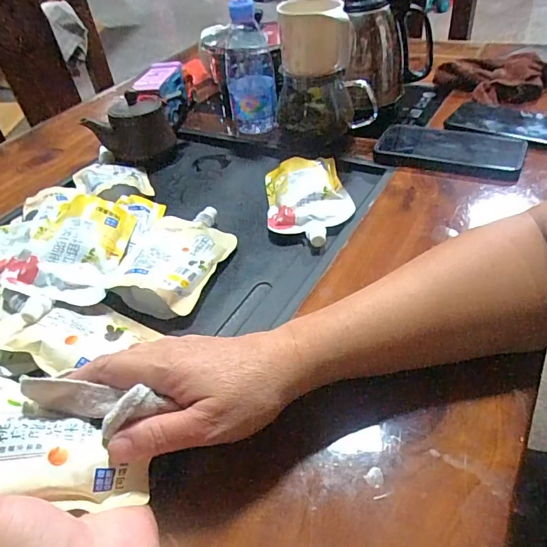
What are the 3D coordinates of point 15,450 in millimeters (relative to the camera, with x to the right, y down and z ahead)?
(-140, 96, 249)

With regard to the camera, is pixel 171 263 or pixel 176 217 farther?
pixel 176 217

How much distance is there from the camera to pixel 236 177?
58.6cm

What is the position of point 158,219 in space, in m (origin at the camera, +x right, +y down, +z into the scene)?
(-0.122, -0.058, 0.488)

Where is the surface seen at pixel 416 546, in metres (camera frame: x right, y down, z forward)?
(0.078, 0.149, 0.250)

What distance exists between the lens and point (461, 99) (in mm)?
671

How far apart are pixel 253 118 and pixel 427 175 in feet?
0.831

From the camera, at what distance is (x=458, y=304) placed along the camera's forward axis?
0.971 ft

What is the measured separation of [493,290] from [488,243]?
3.9cm

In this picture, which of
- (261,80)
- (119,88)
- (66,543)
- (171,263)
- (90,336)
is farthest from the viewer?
(119,88)

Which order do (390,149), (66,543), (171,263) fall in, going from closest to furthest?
(66,543) < (171,263) < (390,149)

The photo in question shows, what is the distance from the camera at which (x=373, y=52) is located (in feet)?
2.201

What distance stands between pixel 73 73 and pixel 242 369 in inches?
50.82

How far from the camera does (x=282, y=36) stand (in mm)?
508

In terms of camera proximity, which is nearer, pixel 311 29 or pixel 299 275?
pixel 299 275

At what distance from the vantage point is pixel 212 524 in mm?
267

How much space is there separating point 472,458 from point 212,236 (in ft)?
1.017

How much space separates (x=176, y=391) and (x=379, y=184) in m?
0.362

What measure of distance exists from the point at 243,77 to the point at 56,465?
0.519 m

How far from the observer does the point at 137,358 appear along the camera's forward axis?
280 millimetres

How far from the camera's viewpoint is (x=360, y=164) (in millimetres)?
565

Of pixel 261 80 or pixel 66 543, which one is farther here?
pixel 261 80

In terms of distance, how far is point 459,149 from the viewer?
0.542 meters
